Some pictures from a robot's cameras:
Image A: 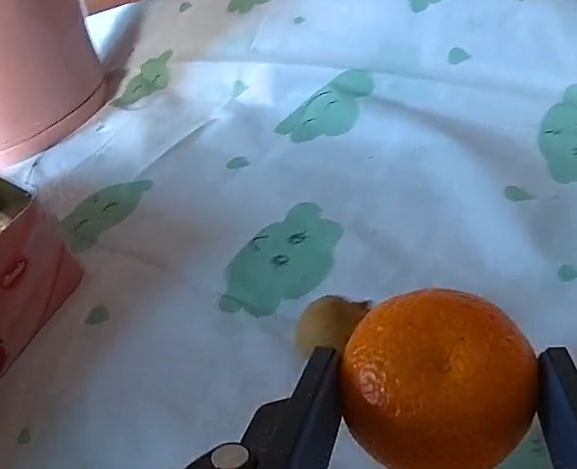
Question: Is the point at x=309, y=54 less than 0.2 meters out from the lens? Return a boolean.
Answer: False

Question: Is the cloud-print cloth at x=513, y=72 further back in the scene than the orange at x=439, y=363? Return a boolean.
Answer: True

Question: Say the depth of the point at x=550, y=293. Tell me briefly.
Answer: The camera is 0.168 meters from the point at x=550, y=293.

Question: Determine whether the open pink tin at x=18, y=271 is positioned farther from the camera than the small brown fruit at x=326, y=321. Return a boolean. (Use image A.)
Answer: True

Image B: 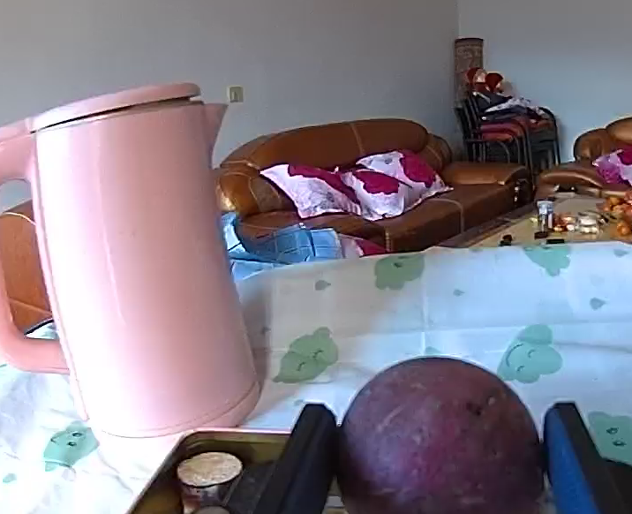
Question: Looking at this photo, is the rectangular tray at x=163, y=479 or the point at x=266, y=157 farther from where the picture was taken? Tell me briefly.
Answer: I think the point at x=266, y=157.

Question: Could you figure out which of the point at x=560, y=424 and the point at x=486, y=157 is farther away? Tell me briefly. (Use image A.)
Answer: The point at x=486, y=157.

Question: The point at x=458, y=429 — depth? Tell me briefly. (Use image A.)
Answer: Roughly 0.092 meters from the viewpoint.

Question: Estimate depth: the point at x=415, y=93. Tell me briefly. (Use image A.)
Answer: Maybe 0.280 meters.

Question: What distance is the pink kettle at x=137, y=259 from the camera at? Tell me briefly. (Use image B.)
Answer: The pink kettle at x=137, y=259 sits about 0.315 meters away.

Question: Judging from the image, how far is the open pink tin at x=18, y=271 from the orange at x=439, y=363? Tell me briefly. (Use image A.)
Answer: I get 0.184 meters.

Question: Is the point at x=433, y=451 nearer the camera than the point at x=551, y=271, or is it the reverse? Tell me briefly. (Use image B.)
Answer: The point at x=433, y=451, it seems.

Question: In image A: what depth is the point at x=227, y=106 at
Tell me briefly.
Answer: 0.333 meters, roughly.

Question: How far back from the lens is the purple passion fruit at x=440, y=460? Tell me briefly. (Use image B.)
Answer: 0.094 meters, roughly.

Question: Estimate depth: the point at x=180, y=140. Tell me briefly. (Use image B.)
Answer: The point at x=180, y=140 sits about 0.321 meters away.

